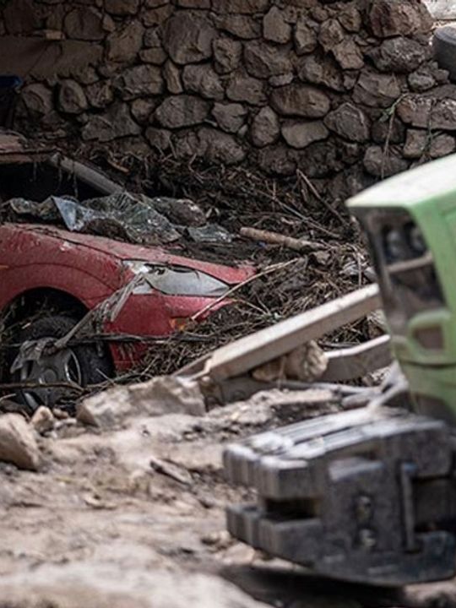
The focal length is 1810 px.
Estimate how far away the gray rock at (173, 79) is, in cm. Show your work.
Endpoints: (169, 61), (175, 94)
Physical span ≈ 25.7 cm
Span in the image = √((175 - 169)² + (94 - 61)²) = 34 px
Depth = focal length · physical span / span in the image = 1810 · 25.7 / 34 = 1368.1 cm
